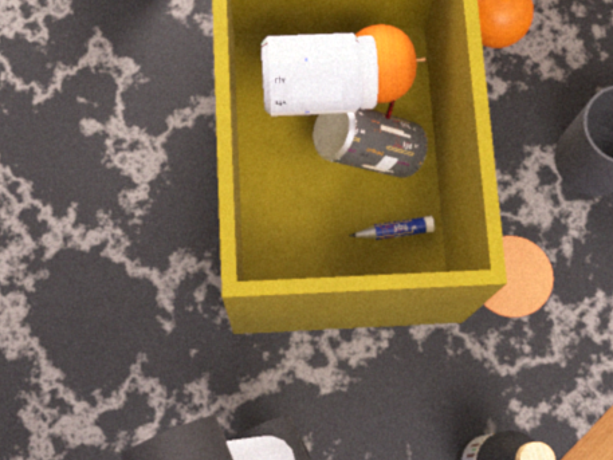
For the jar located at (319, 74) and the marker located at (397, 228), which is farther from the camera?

the marker

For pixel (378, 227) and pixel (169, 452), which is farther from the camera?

pixel (378, 227)

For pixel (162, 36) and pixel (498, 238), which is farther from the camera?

pixel (162, 36)

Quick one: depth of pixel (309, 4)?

1.097 m

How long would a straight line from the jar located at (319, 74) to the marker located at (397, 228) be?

0.246 m

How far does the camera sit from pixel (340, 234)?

1.098 m

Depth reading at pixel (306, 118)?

1.134 m

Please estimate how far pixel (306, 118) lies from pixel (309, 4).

0.132 m

